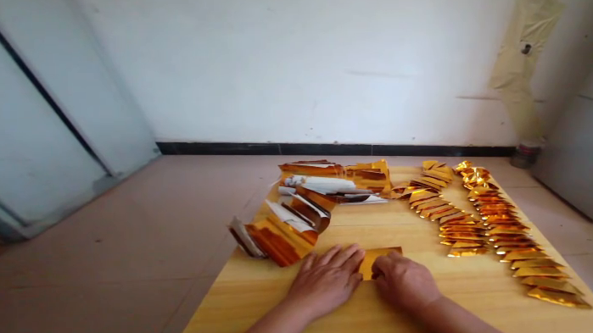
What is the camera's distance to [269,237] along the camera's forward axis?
1.753 feet

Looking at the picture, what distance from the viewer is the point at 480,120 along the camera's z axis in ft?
4.902

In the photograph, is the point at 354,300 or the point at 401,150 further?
the point at 401,150

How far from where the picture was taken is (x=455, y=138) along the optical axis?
1618mm

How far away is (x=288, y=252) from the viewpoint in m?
0.477

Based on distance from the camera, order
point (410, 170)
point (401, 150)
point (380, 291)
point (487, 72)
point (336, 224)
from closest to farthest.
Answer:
point (380, 291) < point (336, 224) < point (410, 170) < point (487, 72) < point (401, 150)

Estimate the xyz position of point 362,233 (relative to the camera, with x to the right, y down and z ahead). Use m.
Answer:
(0.127, 0.179, 0.535)

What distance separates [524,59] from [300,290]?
1.778 m

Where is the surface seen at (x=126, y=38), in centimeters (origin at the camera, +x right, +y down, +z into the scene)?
(-75.0, -82.2, 167.8)

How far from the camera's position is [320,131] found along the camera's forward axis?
5.931ft

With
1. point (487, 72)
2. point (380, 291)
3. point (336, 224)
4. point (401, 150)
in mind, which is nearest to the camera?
point (380, 291)

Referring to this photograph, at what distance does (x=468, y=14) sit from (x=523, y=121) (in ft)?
3.002

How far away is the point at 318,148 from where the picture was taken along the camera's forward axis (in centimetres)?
190.8

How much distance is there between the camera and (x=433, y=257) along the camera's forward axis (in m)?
0.436

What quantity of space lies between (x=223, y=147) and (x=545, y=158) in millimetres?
2083

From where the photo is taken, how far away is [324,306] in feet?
1.216

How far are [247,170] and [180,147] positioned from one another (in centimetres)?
47.9

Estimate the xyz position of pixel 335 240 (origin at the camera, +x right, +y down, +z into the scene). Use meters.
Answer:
(0.073, 0.190, 0.535)

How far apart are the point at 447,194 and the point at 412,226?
0.163 meters

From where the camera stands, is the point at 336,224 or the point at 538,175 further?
the point at 538,175

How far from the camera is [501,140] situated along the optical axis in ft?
5.059

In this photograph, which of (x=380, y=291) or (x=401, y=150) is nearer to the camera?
(x=380, y=291)

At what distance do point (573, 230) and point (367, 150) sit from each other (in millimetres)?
1365
